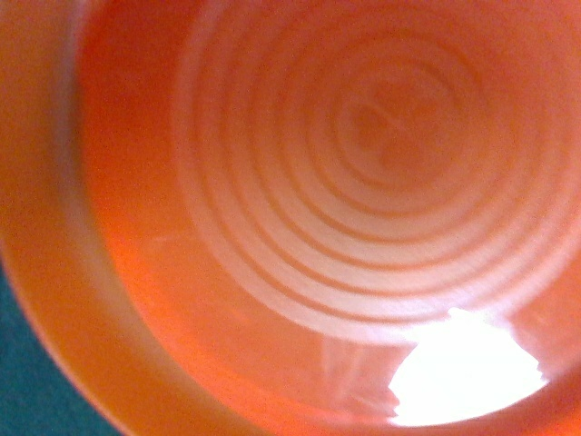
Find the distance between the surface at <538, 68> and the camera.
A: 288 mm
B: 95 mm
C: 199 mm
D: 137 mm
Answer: D
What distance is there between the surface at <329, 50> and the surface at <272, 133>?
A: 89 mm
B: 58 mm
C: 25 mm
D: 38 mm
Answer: C
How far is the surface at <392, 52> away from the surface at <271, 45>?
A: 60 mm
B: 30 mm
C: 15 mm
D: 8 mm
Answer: B
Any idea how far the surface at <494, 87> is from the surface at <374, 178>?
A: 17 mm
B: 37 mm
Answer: B
